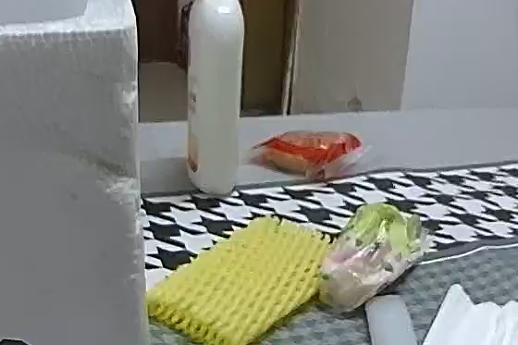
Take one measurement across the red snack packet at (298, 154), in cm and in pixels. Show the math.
Real size ≈ 8.2 cm
Edges: (255, 153), (353, 156)
Size in the image = √((353 − 255)² + (156 − 153)²) = 98 px
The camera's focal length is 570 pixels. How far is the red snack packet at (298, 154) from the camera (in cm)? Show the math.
Depth = focal length × real size ÷ size in the image = 570 × 8.2 ÷ 98 = 47.7 cm
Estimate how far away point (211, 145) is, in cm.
40.8
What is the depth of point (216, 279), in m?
0.298
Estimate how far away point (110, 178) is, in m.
0.184
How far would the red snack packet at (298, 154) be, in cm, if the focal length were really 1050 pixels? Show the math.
Depth = focal length × real size ÷ size in the image = 1050 × 8.2 ÷ 98 = 87.9 cm
